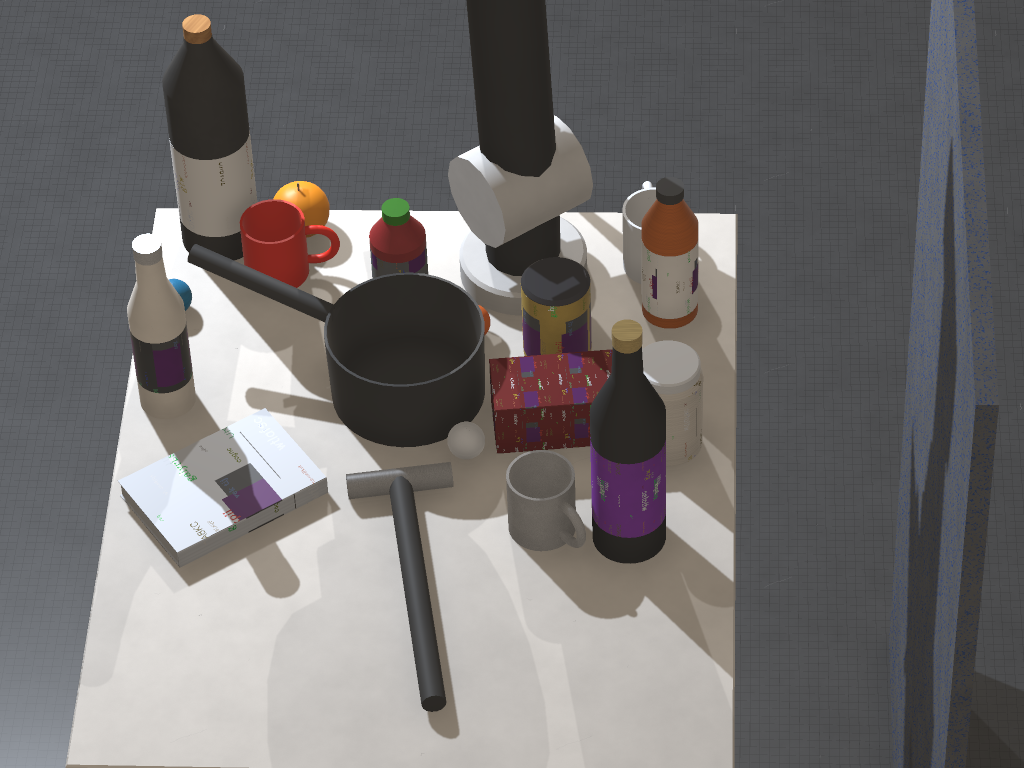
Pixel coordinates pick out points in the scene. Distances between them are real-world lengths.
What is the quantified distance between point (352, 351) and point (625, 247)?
0.324 metres

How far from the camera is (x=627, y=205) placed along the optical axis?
13.426ft

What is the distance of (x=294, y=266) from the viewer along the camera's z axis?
4.105 metres

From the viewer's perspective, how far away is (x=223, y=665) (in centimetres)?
375.5

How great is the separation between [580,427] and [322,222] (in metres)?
0.430

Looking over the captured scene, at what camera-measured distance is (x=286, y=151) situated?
540.3cm

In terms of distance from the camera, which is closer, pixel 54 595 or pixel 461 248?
pixel 461 248

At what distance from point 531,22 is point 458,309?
0.342 metres

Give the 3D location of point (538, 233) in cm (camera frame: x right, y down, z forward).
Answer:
(2.9, -16.3, 404.1)

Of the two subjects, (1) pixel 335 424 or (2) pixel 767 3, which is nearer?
(1) pixel 335 424

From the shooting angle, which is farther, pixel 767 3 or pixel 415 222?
pixel 767 3

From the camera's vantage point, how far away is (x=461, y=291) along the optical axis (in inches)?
156.84

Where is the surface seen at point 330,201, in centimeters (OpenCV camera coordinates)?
(-25.9, -26.0, 532.7)

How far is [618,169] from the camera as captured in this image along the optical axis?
535.6 centimetres

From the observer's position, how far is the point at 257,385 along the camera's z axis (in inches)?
158.53

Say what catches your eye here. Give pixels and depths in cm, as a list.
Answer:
- bottle (159, 335): 390.5 cm

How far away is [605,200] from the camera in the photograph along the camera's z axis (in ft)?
17.426

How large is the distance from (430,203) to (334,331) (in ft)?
4.424
